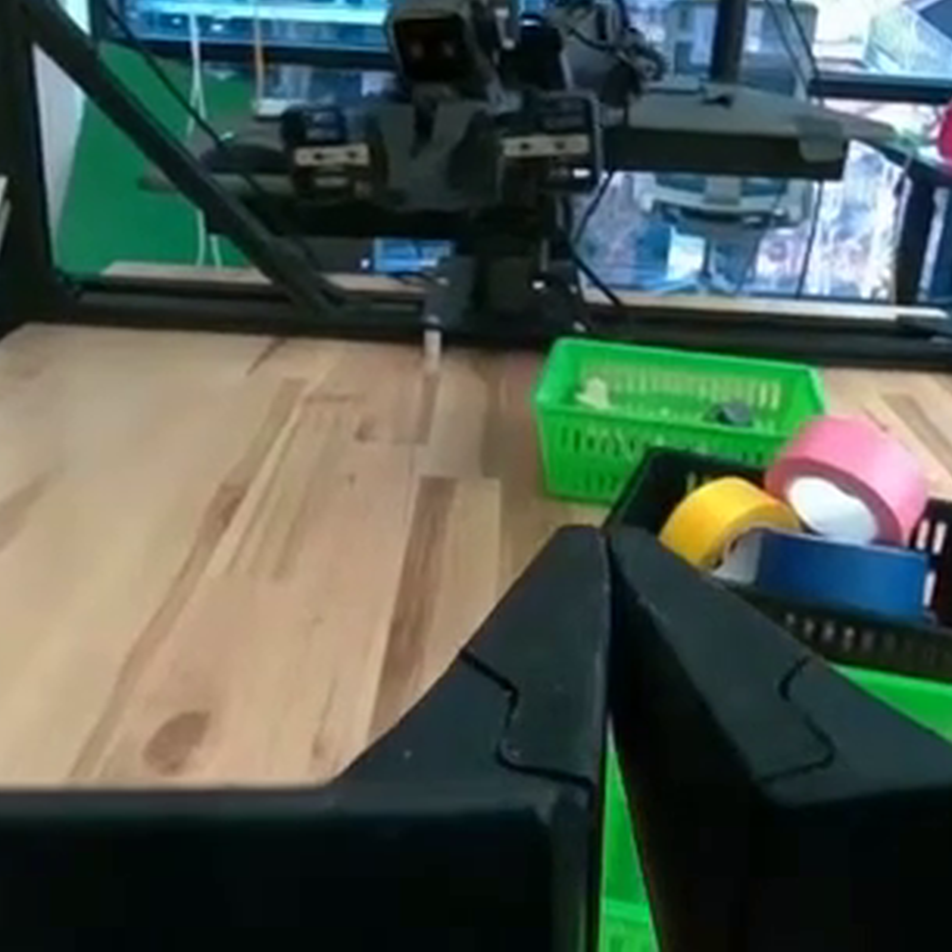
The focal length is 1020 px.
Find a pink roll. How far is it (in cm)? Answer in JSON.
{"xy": [844, 454], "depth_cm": 40.0}
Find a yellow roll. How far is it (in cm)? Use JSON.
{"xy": [725, 510], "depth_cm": 41.5}
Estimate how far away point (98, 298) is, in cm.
78.1
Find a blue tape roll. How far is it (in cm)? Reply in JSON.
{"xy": [822, 572], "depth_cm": 36.8}
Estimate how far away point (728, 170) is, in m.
1.092
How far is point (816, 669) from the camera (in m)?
0.073
